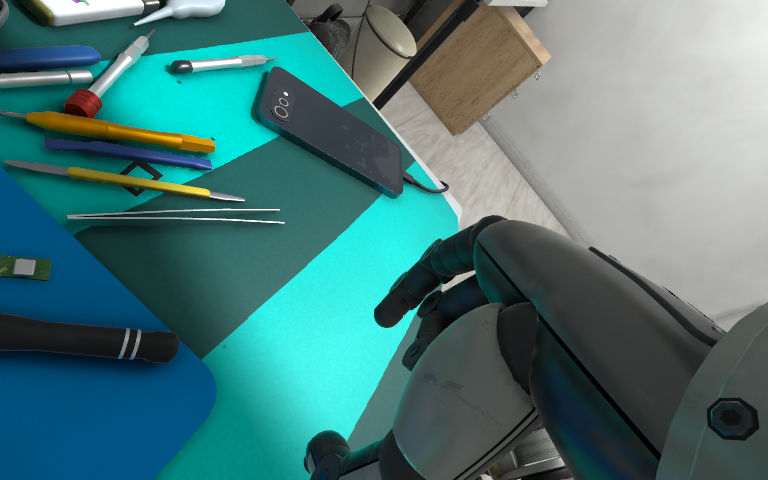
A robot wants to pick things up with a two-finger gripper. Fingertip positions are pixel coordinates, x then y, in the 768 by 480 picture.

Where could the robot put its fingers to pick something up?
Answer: [[181, 197], [196, 242]]

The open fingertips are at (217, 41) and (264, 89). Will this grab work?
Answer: No

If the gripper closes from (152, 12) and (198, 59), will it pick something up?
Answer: No

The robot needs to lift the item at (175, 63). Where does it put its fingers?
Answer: [[215, 52], [238, 80]]

